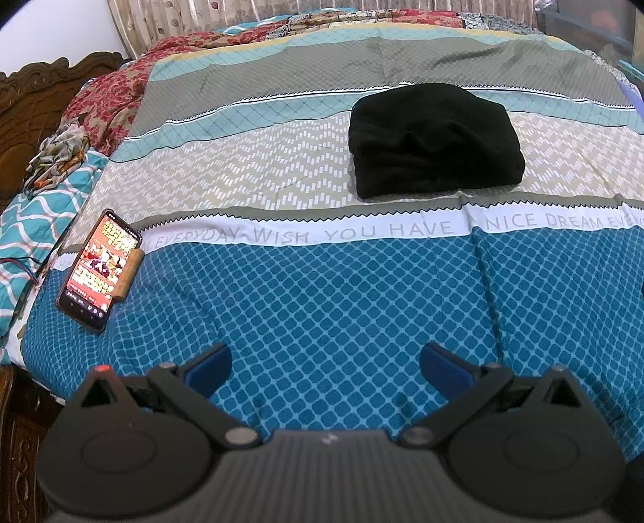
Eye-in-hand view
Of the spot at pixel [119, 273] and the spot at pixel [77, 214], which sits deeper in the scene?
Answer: The spot at pixel [77, 214].
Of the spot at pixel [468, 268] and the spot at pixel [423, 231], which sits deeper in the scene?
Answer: The spot at pixel [423, 231].
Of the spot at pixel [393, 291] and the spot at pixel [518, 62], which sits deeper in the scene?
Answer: The spot at pixel [518, 62].
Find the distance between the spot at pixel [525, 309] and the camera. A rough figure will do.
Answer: Approximately 9 inches.
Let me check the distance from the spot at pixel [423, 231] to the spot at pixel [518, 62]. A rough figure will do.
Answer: Approximately 24 inches.
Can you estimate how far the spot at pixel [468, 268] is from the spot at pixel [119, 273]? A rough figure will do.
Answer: Approximately 17 inches.
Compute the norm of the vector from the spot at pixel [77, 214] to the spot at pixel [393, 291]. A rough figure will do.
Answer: Approximately 29 inches.
